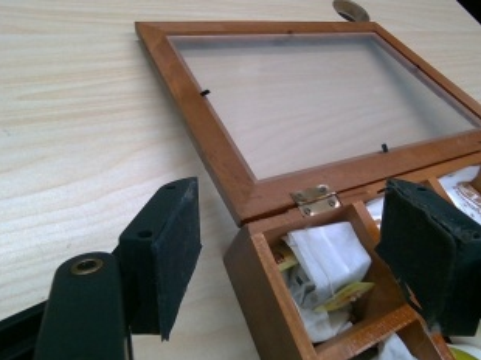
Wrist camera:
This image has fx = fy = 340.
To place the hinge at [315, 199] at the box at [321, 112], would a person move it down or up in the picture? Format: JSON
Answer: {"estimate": "up"}
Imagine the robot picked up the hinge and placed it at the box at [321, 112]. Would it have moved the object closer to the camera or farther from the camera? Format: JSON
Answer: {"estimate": "farther"}
